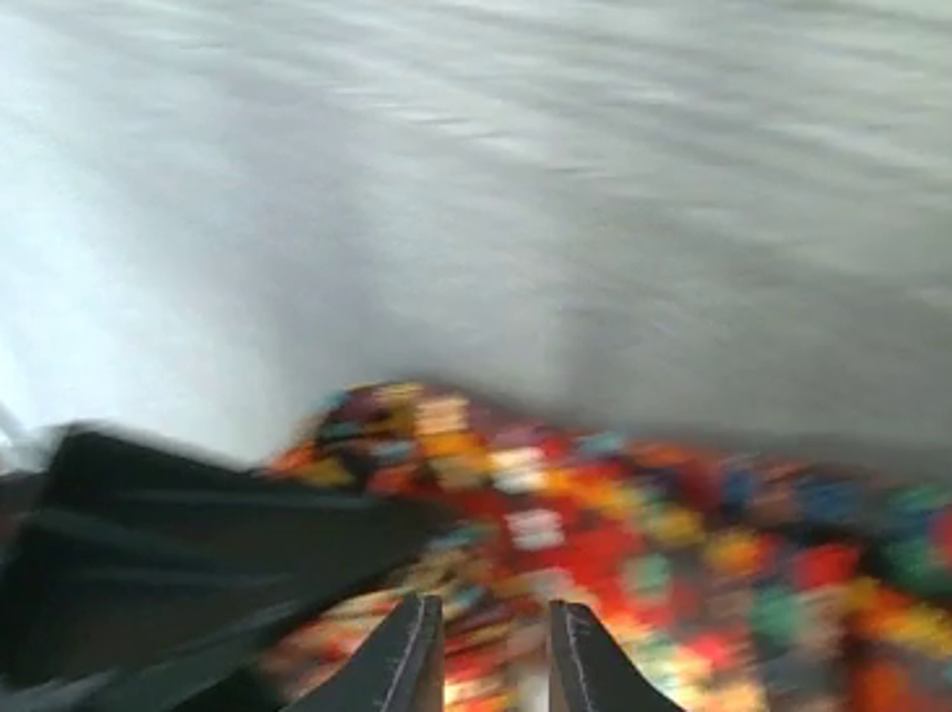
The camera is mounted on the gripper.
Q1. What's the distance between the gripper's fingertips and the fabric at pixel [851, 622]? Report lengths in millimetres. Reply in plain English.
A1. Around 50 mm, I'd say.

